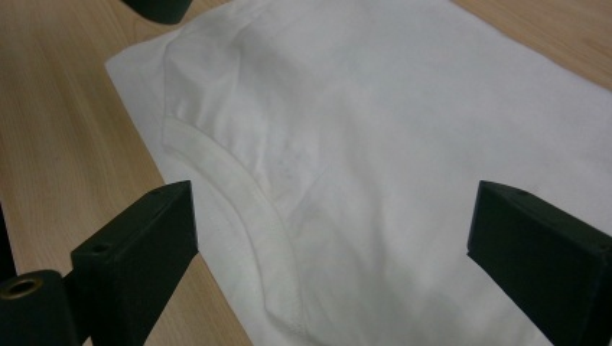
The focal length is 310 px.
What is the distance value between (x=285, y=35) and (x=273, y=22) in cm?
1.9

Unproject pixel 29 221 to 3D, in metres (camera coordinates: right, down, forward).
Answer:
(-0.156, 0.028, 0.176)

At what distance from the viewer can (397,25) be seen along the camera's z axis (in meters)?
0.23

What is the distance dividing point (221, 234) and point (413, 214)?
9.9 cm

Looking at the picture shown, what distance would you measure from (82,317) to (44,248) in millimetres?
144

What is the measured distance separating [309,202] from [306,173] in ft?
0.06

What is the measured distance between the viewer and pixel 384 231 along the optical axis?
15.6 cm

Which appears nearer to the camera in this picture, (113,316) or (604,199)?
(113,316)

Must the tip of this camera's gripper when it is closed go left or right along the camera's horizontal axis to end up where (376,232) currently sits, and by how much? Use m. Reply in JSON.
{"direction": "right", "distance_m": 0.026}

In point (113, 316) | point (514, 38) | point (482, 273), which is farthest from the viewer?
point (514, 38)

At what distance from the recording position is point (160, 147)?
0.19 meters

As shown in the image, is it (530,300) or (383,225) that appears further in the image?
(383,225)

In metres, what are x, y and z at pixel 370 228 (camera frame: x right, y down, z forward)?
(0.032, 0.028, 0.157)

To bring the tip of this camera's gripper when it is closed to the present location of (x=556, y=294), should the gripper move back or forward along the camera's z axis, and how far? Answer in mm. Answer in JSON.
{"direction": "back", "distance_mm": 46}

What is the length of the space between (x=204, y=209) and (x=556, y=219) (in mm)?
150

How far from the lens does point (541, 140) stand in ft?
0.57

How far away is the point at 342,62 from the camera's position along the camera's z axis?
0.21 meters

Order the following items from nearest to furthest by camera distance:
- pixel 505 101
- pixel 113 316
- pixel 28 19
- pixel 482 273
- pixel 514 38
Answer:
1. pixel 113 316
2. pixel 482 273
3. pixel 505 101
4. pixel 514 38
5. pixel 28 19

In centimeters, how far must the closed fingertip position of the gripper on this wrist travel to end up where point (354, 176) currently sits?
6.3

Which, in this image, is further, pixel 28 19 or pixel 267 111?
pixel 28 19

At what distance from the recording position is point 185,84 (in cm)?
21.8

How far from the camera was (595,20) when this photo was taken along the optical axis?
215 millimetres

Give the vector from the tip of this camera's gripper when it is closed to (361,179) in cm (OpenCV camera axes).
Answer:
(2.2, -0.3, 5.8)

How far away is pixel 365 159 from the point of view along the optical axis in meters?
0.18

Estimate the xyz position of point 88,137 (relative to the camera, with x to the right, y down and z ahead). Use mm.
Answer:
(-141, -23, 202)

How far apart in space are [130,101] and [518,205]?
0.750 feet

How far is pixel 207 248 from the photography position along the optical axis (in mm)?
160
